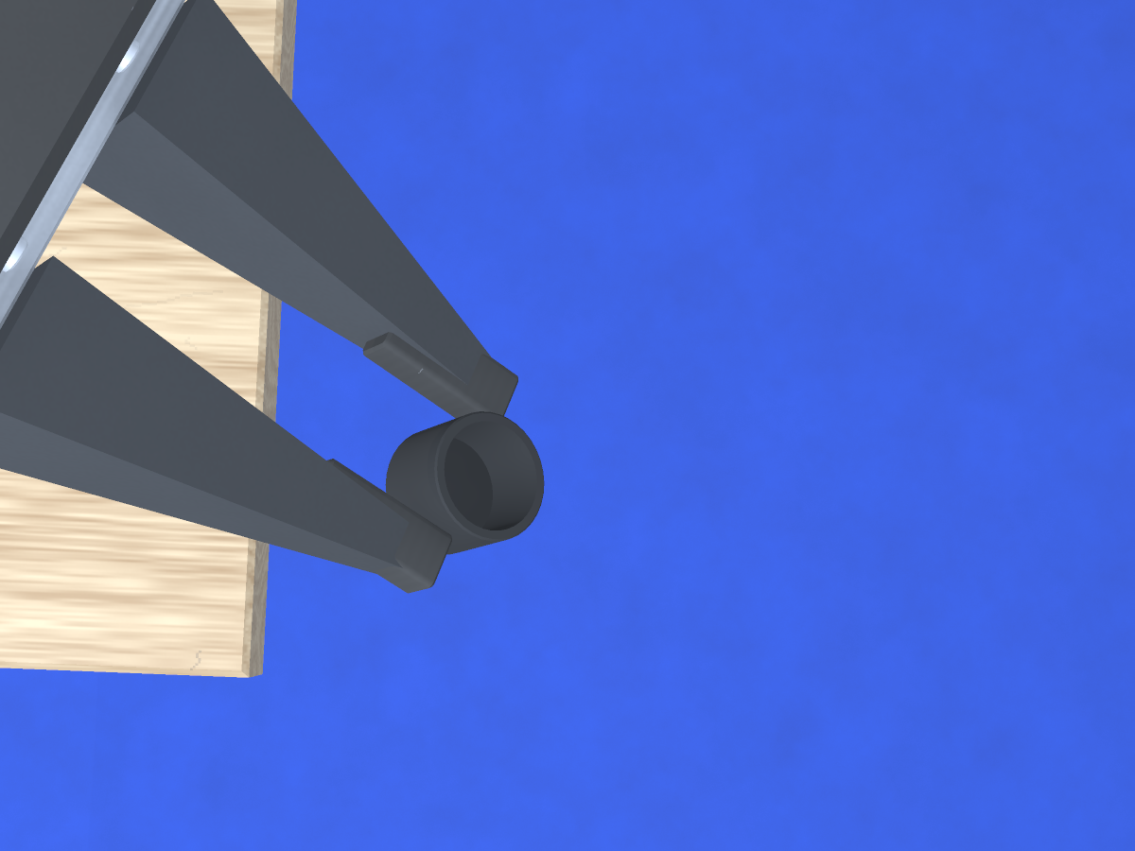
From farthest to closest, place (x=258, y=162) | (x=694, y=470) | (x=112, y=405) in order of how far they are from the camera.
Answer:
(x=694, y=470), (x=258, y=162), (x=112, y=405)

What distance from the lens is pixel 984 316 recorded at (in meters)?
1.554

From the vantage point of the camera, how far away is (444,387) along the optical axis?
0.313 meters

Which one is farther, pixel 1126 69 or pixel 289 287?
pixel 1126 69

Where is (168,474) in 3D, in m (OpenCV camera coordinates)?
(-0.054, 0.007, 0.276)

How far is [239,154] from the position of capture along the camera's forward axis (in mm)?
290

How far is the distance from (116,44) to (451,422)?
0.251 feet

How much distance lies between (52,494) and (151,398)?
1.146ft

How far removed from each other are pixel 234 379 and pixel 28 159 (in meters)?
0.356

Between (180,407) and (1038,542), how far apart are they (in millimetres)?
1330

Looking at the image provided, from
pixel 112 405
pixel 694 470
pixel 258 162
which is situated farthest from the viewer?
pixel 694 470

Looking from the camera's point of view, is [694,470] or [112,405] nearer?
[112,405]

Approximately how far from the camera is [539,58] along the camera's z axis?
1574mm

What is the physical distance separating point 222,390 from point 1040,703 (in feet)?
4.356

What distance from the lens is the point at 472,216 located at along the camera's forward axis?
1564 millimetres

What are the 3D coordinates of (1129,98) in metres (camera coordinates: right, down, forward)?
(0.434, -0.252, 1.567)

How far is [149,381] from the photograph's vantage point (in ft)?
0.904

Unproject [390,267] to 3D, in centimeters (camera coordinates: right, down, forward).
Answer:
(-2.7, -2.4, 30.7)

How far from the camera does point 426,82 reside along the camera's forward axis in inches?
61.91

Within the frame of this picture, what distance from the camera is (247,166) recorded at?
291mm

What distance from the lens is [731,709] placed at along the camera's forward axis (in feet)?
5.023

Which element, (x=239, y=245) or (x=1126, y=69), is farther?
(x=1126, y=69)

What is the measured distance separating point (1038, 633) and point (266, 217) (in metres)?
1.318
